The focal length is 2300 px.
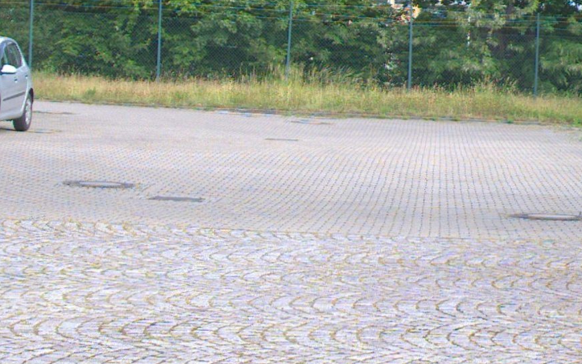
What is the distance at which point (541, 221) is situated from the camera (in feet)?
67.3

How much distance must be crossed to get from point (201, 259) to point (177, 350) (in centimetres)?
449

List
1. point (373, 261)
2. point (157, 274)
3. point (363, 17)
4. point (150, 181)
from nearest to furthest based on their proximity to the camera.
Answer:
point (157, 274)
point (373, 261)
point (150, 181)
point (363, 17)

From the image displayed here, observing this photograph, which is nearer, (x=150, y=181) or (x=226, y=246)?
(x=226, y=246)

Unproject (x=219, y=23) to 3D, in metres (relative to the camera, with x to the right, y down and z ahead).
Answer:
(-2.06, -4.54, 66.22)

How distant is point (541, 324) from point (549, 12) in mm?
57950

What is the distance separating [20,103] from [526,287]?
21.0m

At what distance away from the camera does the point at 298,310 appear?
12766 mm

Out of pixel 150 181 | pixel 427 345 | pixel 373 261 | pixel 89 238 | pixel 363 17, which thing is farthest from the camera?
pixel 363 17

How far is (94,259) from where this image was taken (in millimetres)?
15267

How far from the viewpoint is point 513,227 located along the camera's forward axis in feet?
65.0

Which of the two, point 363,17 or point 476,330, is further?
point 363,17

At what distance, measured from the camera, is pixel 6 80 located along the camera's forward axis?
112ft

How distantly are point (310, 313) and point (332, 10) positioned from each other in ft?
180

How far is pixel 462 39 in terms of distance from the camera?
67.9 metres

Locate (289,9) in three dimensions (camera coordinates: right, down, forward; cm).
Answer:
(-4, -494, 6627)

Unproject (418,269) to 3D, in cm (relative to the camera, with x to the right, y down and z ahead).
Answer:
(86, 59, 1545)

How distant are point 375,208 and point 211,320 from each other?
385 inches

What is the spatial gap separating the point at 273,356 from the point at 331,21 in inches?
2245

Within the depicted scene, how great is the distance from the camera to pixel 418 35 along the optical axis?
67.2 meters

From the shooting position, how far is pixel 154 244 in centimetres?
1644

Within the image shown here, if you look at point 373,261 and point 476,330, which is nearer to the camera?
point 476,330

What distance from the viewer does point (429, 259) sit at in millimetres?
16117
